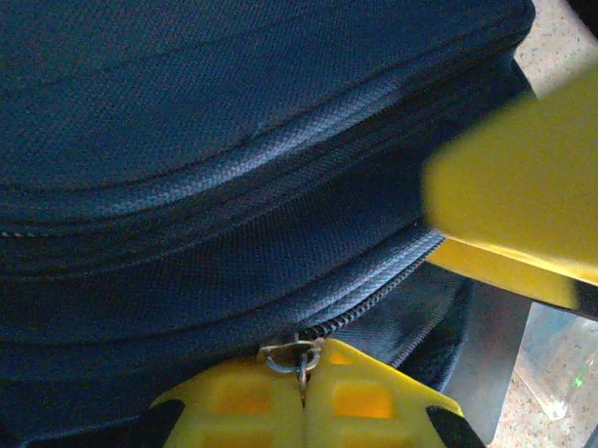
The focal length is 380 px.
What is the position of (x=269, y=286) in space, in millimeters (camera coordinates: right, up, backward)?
(-6, -13, -77)

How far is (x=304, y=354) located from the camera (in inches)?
3.11

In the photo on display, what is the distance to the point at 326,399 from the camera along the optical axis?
64 millimetres

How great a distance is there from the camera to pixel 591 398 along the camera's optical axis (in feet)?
0.98

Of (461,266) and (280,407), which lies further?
(461,266)

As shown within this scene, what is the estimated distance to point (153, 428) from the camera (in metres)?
0.06

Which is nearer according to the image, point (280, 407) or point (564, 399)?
point (280, 407)

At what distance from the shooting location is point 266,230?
3.28 inches

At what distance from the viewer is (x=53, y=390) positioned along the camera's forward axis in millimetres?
77

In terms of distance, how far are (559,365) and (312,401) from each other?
311mm

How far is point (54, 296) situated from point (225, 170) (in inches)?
1.55

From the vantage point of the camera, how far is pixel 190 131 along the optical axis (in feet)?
0.21

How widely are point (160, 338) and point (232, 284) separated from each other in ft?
0.05

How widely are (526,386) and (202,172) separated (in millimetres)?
308

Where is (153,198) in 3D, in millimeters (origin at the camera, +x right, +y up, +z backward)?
(-23, 4, -60)

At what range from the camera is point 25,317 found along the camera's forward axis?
0.07 metres

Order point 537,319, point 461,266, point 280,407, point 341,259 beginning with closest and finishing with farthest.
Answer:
point 280,407 < point 341,259 < point 461,266 < point 537,319

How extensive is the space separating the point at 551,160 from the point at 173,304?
0.07 meters

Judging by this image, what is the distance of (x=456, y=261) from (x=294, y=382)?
97 millimetres

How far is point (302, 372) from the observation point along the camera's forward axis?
0.07 m

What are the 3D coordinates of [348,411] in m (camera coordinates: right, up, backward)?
(0.009, -0.035, -0.070)

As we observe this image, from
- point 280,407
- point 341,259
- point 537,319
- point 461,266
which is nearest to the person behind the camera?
point 280,407
